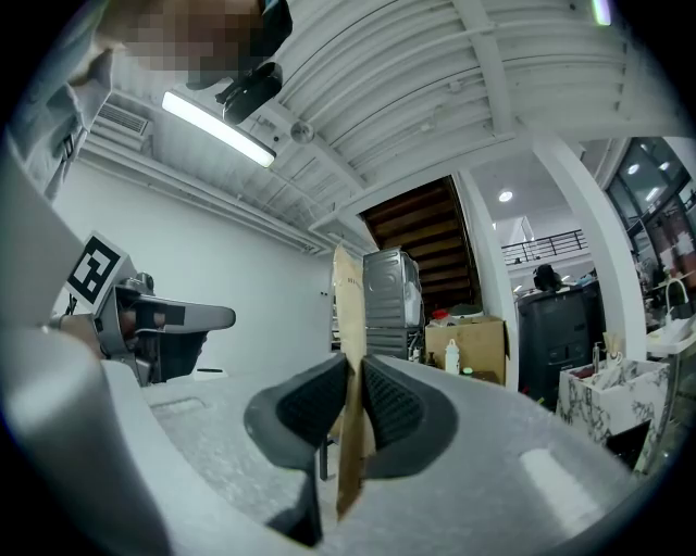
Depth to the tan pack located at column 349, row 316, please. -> 0.4 feet.
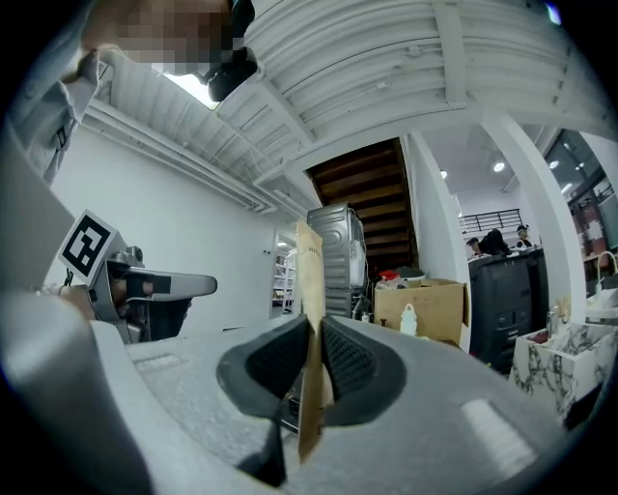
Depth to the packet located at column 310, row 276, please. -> 0.4 feet.
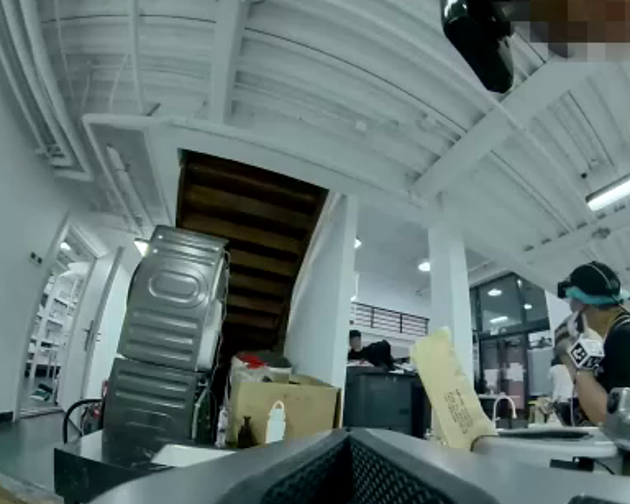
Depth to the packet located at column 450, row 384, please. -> 0.5 feet.
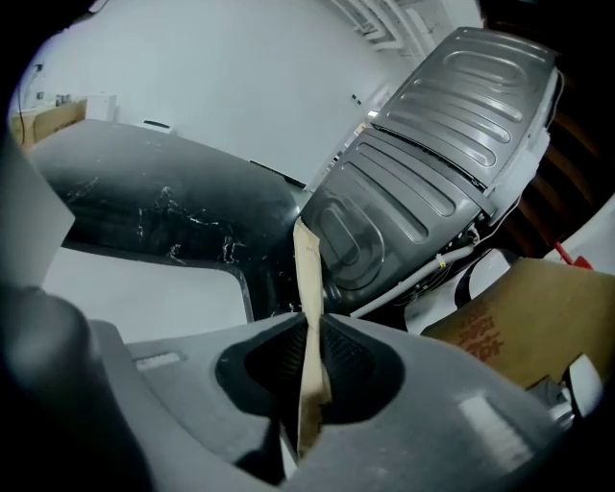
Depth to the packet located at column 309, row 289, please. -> 0.4 feet.
